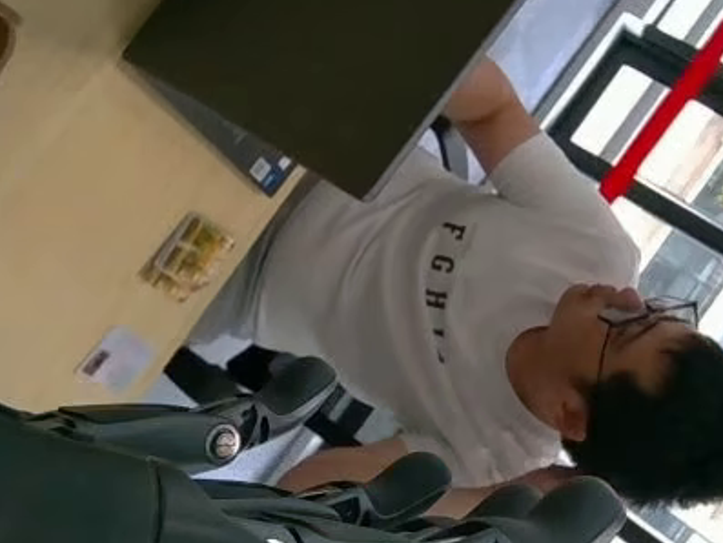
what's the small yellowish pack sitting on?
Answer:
the light wood table
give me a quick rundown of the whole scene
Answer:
A person in glasses and a white t-shirt is at a light wood table, with windows behind them. A laptop, a small yellowish pack and a white card are on the table. Dark robot fingers reach in from the bottom of the view, and the whole image is tilted sideways.
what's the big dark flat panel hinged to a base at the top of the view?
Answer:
It's the lid of an open laptop, seen from behind.
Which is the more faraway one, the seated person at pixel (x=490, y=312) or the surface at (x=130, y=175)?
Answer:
seated person at pixel (x=490, y=312)
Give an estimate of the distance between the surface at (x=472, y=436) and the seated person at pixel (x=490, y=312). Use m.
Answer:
0.165
